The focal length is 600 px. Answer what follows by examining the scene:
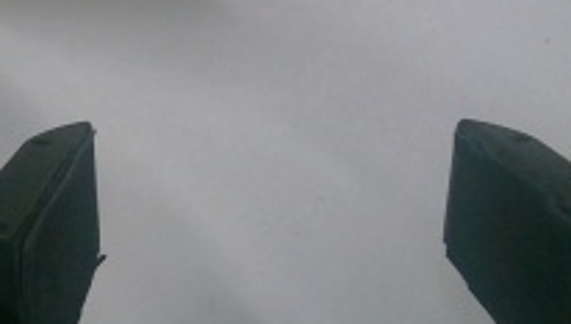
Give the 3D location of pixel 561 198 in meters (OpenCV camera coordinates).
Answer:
(0.034, 0.004, 0.079)

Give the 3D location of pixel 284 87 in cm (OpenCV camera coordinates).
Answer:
(-0.1, -2.5, 19.9)

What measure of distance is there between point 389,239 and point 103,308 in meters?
0.076

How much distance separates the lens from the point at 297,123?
0.190 meters

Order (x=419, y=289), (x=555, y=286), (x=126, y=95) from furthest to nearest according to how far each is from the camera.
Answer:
(x=126, y=95) > (x=419, y=289) > (x=555, y=286)

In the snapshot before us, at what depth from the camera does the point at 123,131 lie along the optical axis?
188mm

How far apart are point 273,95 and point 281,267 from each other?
2.41 inches

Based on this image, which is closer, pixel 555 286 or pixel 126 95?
pixel 555 286

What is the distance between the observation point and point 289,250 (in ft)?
0.535

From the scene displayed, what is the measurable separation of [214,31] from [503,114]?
101 mm

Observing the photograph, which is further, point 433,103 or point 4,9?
point 4,9

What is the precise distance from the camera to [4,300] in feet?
0.215

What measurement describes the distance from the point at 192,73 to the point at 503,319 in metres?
0.140

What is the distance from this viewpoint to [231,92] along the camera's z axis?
198 millimetres

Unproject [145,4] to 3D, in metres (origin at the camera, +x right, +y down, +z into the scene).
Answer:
(-0.055, -0.062, 0.228)

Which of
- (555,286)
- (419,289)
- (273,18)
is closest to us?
(555,286)

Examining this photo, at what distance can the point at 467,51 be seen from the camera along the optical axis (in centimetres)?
20.8

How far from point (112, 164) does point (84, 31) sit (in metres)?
0.067

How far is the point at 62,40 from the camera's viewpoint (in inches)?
8.51

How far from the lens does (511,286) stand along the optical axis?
0.290 feet

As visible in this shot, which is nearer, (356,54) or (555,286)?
(555,286)

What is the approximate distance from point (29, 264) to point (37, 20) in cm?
18.2

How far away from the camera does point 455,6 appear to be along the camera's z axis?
22.2 centimetres
